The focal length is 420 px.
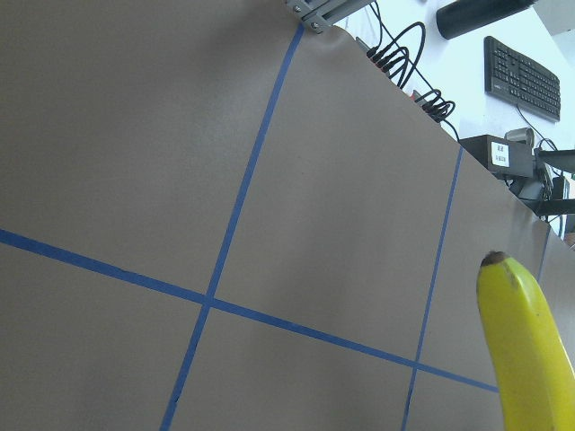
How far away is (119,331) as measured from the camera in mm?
392

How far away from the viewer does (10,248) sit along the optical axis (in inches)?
13.40

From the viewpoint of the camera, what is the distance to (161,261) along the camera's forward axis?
0.418m

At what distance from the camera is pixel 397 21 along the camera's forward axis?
0.828m

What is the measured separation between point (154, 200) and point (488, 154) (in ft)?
2.514

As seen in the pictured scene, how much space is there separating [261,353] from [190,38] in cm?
36.1

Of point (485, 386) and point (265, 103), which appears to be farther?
point (485, 386)

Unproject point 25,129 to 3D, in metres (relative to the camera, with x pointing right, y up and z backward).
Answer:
(-0.220, 0.074, -0.349)

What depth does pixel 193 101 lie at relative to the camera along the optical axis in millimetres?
443

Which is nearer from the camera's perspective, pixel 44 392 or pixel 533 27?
pixel 44 392

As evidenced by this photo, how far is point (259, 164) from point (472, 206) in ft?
1.587

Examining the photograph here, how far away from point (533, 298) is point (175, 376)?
33.5 cm

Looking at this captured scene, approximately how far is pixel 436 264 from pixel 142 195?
50.8 cm

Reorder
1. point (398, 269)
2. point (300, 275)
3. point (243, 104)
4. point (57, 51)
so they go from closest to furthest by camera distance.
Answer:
point (57, 51)
point (243, 104)
point (300, 275)
point (398, 269)

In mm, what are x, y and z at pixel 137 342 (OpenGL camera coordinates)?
(-145, -121, -401)

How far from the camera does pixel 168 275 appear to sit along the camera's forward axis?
422mm

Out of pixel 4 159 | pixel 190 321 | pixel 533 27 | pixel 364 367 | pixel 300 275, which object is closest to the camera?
pixel 4 159

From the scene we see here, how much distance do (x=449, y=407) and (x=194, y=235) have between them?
566 millimetres

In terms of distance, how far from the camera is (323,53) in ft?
1.841

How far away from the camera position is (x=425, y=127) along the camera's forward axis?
70.0 cm

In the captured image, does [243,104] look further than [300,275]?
No

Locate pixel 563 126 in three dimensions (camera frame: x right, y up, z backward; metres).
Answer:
(0.905, 0.299, -1.361)

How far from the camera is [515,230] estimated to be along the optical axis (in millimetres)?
893
